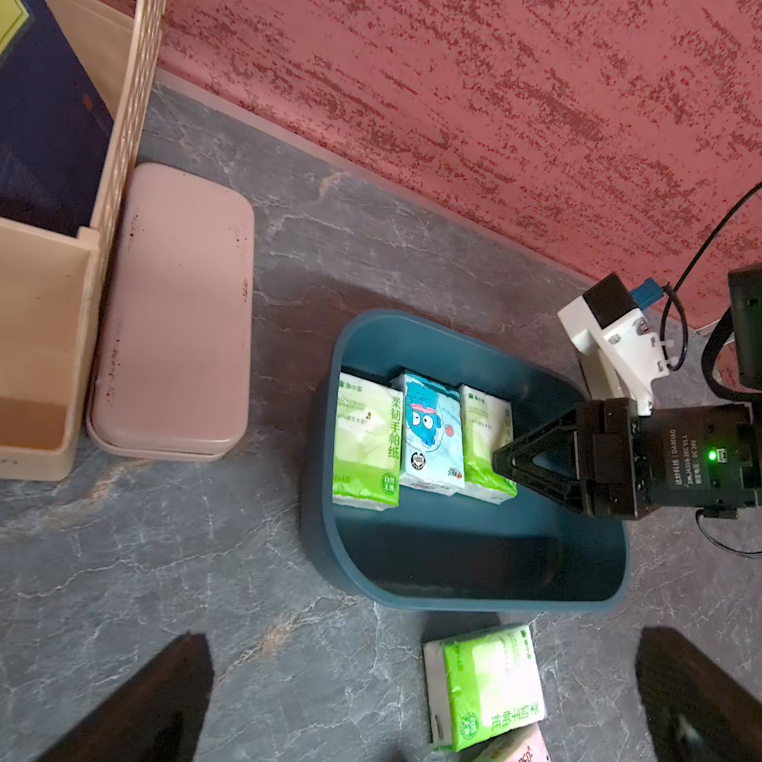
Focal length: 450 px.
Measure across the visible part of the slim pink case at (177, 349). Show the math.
True size ~ 16.3 cm
Endpoints: (160, 458), (206, 181)
Apparent size = sqrt((206 - 160)**2 + (458 - 181)**2) = 281 px
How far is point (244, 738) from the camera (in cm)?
21.8
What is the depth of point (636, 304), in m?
0.29
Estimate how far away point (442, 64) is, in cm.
37.4
